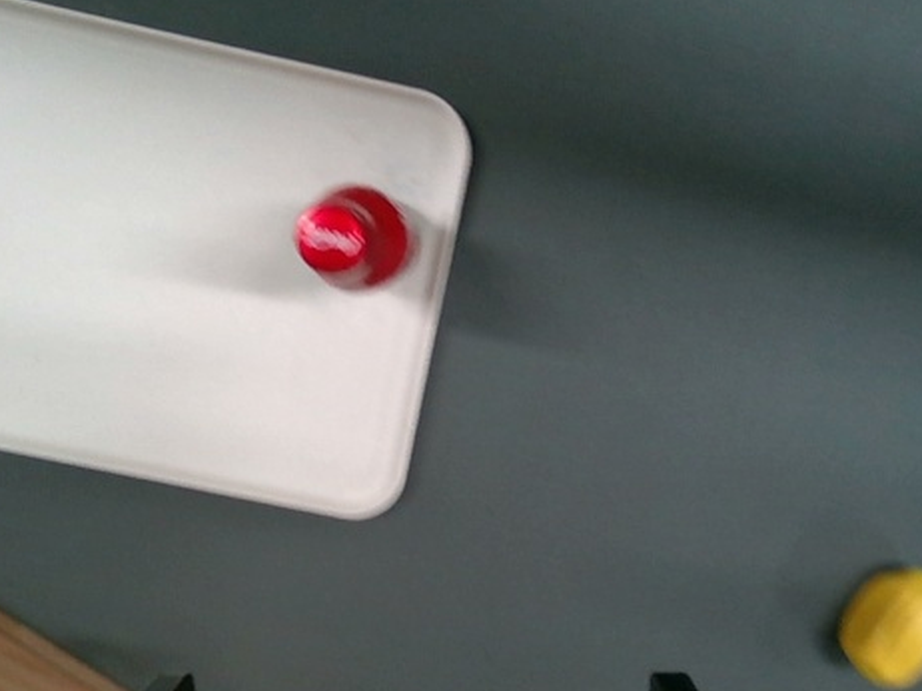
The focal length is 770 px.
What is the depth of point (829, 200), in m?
0.48
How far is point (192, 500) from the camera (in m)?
0.51
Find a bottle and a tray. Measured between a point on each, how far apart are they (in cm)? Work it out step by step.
Bottle: at (350, 238), depth ≈ 30.1 cm
Tray: at (76, 244), depth ≈ 47.0 cm
Difference across the image ≈ 19.7 cm
Depth difference = 47.0 - 30.1 = 16.9 cm
Straight-line distance = √(difference across the image² + depth difference²) = √(19.7² + 16.9²) = 26.0 cm
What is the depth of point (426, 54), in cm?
45.1
